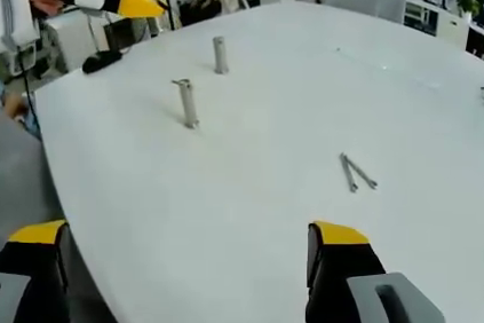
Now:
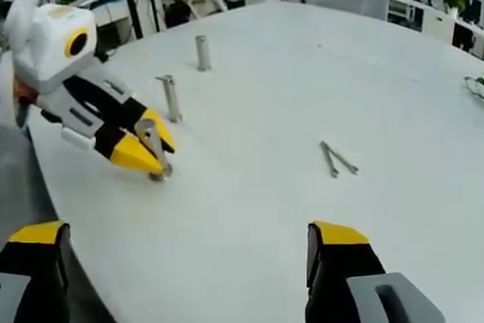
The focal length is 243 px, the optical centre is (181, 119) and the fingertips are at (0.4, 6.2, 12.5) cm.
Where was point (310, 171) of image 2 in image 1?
[327, 184]
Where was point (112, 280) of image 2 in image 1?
[114, 277]
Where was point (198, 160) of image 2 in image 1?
[213, 166]
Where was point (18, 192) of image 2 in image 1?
[27, 191]
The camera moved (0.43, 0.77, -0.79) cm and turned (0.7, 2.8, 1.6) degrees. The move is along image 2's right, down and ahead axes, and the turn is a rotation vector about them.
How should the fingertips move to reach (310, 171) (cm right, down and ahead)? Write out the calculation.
Same point in image 1: (327, 184)
Lens distortion: noticeable, but triangulation still works here
Without the rotation = (327, 184) rotated by (-0.7, -2.8, -1.6) degrees = (313, 182)
Shift in y = 182 − 171 = 11 px
Pixels from centre = 182 − 119 = 63 px
Depth = (focal length × move down − pixels from centre × move ahead) ÷ shift = (243 × 0.77 − 63 × (-0.79)) ÷ 11 = (187.11 − (-49.77)) ÷ 11 = 236.88 ÷ 11 = 21.5 cm
Right of the camera ≈ 12.9 cm
Down from the camera ≈ 5.3 cm
Offset = (right, down, depth) − fingertips = (12.9, 5.3, 21.5) − (0.4, 6.2, 12.5) = (12.5, -0.9, 9.0) cm
Between the fingers? no
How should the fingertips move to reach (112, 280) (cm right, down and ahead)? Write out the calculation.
Same point in image 1: (114, 277)
Lens distortion: too large to triangulate
Estimated depth ≈ 15.6 cm
Right of the camera ≈ -5.5 cm
Down from the camera ≈ 12.7 cm
Offset = (right, down, depth) − fingertips = (-5.5, 12.7, 15.6) − (0.4, 6.2, 12.5) = (-5.9, 6.5, 3.1) cm
Between the fingers? no
